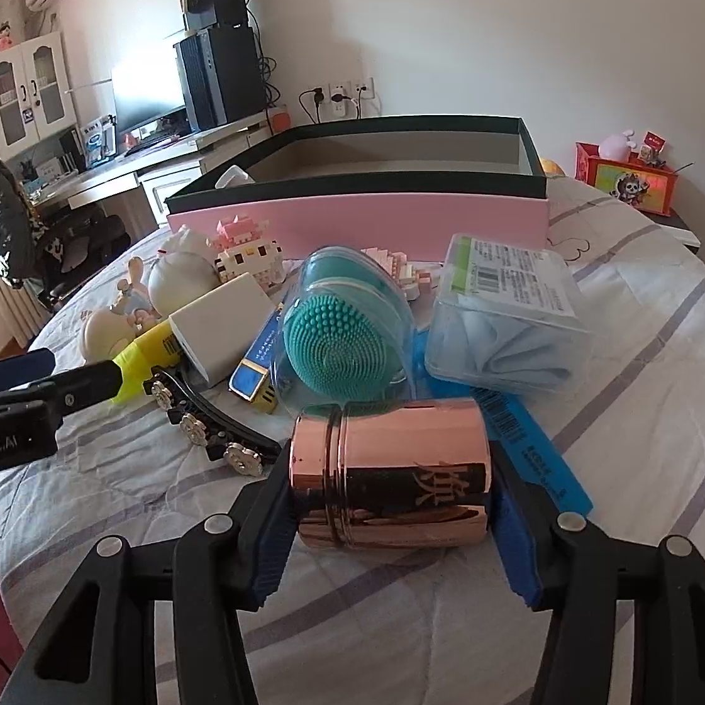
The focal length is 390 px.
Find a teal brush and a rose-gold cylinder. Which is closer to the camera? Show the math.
Teal brush: pixel (334, 346), depth ~ 12.3 cm
Rose-gold cylinder: pixel (404, 477), depth ~ 9.3 cm
Depths: 9.3 < 12.3
Answer: rose-gold cylinder
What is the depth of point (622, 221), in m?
0.267
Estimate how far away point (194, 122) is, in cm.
104.6
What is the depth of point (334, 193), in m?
0.225
